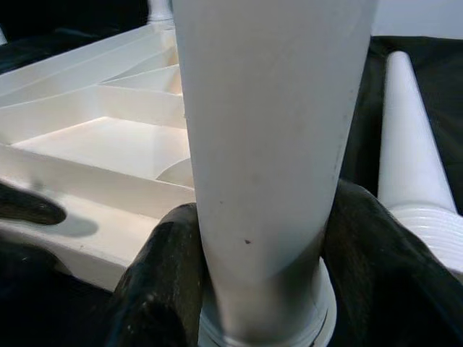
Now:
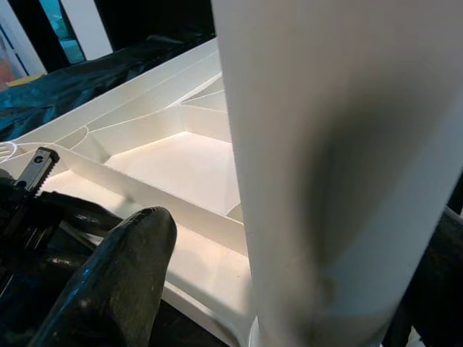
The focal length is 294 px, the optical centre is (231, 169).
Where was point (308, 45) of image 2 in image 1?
out of view
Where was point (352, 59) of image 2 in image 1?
out of view
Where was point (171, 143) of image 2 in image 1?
[89, 127]
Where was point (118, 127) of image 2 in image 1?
[20, 109]
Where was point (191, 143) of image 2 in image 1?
[113, 127]
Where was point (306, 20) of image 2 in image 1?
out of view
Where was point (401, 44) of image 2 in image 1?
out of view
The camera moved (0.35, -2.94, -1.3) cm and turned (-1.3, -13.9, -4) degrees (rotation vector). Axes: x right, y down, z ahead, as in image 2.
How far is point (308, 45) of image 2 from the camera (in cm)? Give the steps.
Same point in image 1: out of view, so can't triangulate
Estimated depth ≈ 4.8 cm
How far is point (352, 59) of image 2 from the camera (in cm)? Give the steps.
Same point in image 1: out of view, so can't triangulate
Estimated depth ≈ 4.7 cm
